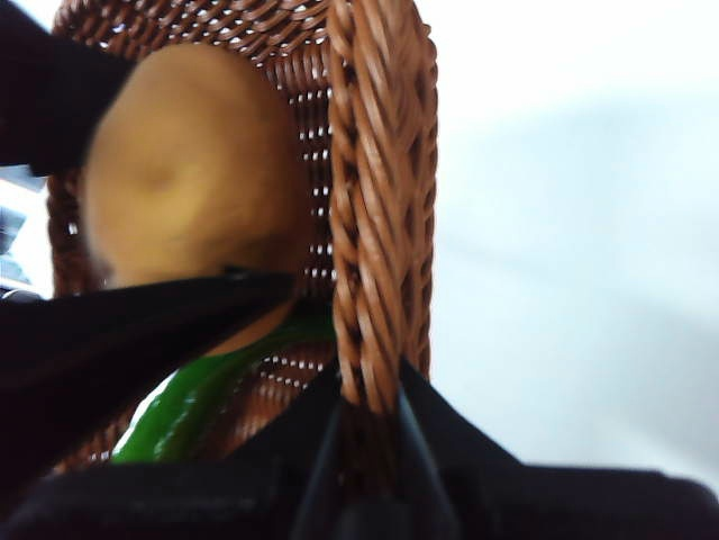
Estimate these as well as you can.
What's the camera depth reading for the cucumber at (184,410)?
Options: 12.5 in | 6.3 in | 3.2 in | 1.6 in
6.3 in
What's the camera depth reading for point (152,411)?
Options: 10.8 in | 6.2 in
6.2 in
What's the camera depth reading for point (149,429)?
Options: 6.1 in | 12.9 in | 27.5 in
6.1 in
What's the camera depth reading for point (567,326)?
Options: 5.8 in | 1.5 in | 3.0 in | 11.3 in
11.3 in
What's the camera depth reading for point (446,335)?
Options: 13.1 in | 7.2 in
13.1 in
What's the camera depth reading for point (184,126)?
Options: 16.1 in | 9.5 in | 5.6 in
5.6 in
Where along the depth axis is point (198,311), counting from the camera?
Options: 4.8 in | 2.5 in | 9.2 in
4.8 in
